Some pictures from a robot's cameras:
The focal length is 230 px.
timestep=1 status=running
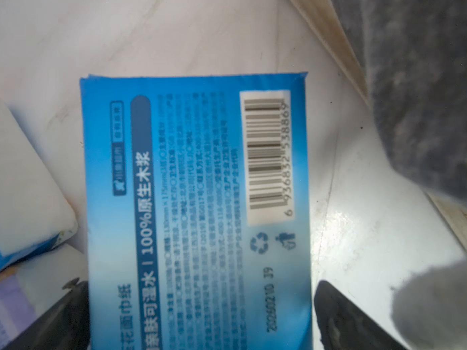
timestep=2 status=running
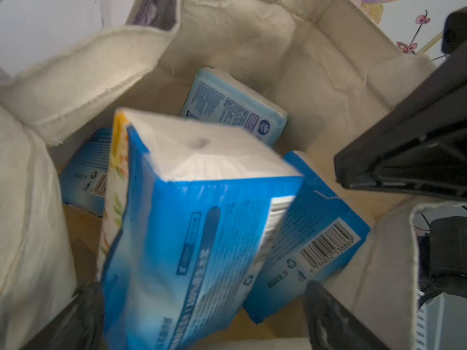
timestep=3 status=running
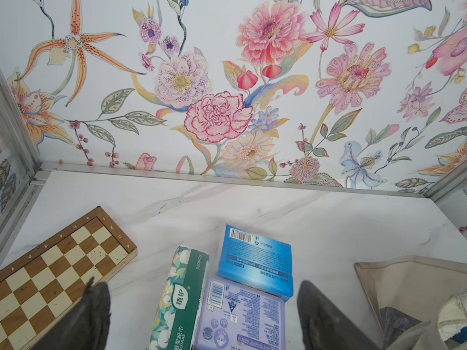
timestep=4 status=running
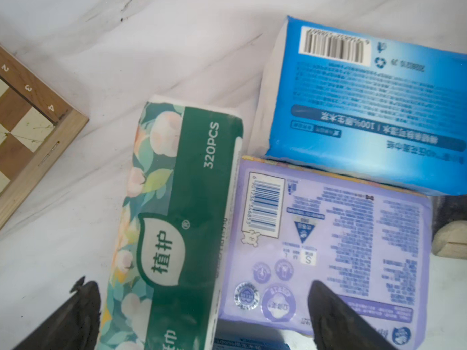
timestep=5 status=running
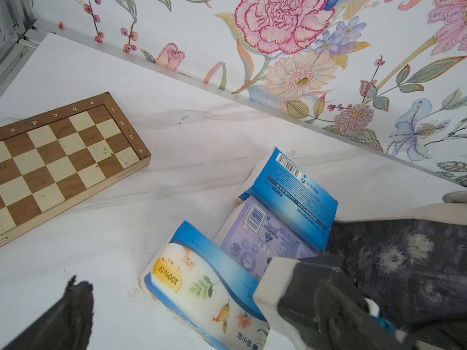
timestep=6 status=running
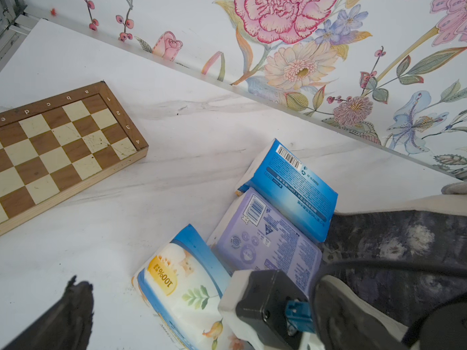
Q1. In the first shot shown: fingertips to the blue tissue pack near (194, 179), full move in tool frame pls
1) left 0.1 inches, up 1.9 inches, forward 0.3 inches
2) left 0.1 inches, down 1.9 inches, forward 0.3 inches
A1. 1)

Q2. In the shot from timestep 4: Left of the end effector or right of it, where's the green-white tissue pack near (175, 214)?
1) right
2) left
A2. 2)

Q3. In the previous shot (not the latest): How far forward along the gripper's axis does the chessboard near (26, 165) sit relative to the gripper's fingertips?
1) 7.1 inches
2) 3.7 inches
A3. 1)

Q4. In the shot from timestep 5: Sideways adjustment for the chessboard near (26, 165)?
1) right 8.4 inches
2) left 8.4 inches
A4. 2)

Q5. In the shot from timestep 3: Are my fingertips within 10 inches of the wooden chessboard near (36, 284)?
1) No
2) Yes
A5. 1)

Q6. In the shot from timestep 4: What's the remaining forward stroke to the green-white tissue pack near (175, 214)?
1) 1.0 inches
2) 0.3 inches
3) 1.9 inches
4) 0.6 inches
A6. 1)

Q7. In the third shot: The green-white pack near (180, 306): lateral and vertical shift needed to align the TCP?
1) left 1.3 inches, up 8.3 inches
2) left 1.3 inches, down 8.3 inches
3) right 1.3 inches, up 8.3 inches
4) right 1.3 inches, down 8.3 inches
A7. 2)

